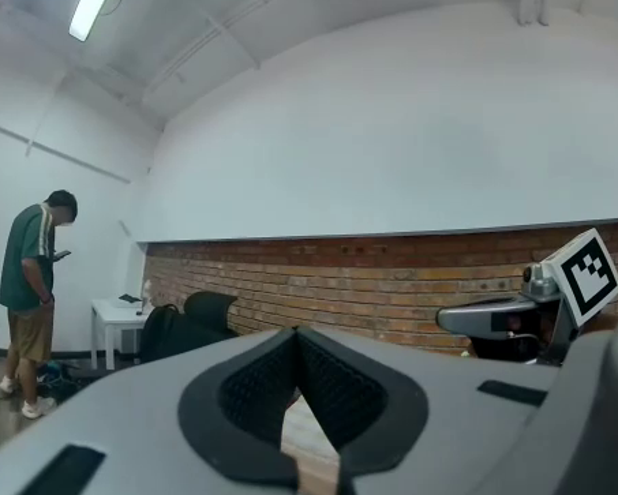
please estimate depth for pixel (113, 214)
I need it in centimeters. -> 176.1 cm or so.
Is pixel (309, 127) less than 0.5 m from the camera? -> no
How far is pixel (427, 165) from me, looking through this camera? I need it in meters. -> It's about 0.819 m away.
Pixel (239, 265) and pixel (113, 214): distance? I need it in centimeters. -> I get 186.1 cm.
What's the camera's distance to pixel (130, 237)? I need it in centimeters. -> Maybe 193.4 cm.
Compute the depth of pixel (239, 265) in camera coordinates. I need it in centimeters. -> Pixel (239, 265) sits about 136.5 cm away.
